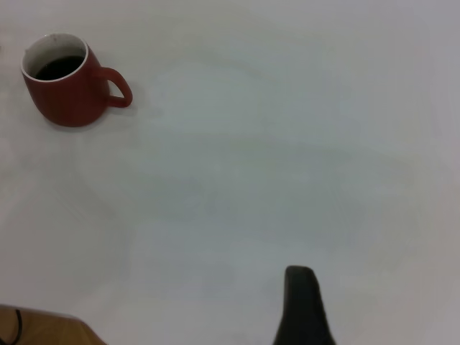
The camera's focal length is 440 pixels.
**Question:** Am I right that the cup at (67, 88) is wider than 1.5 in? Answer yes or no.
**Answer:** Yes

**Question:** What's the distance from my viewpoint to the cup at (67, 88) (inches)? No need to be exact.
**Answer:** Approximately 21 in

